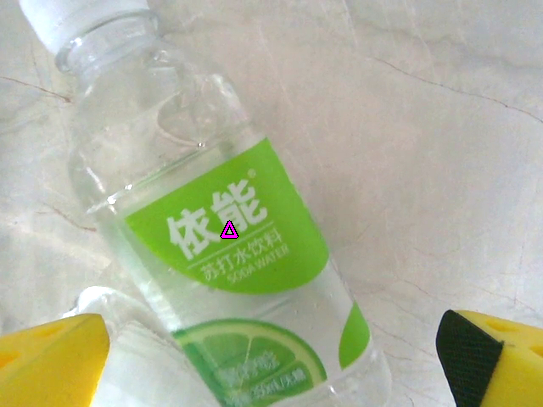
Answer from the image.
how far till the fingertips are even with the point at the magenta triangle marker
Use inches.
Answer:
It's 0.3 inches.
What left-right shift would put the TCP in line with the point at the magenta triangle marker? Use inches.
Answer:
Maybe 0.5 inches to the left.
